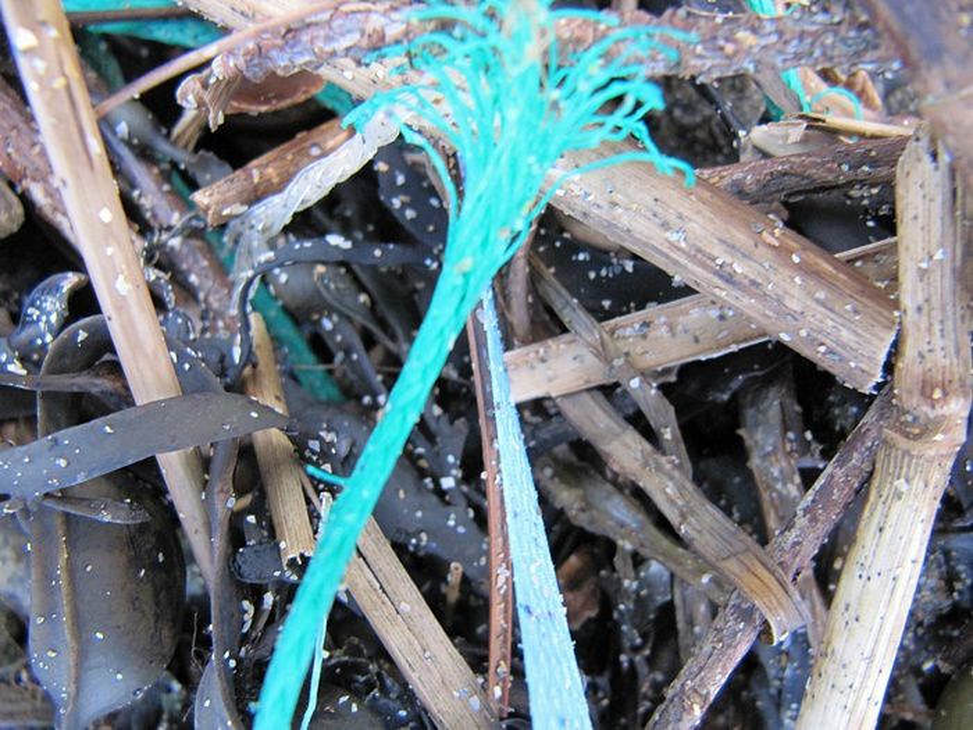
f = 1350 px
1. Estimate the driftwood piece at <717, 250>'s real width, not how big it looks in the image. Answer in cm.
approx. 1.2 cm
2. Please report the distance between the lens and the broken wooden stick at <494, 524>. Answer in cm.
approx. 17.8 cm
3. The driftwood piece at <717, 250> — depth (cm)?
approx. 16.6 cm
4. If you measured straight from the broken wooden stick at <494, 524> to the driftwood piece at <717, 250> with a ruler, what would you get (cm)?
approx. 4.6 cm
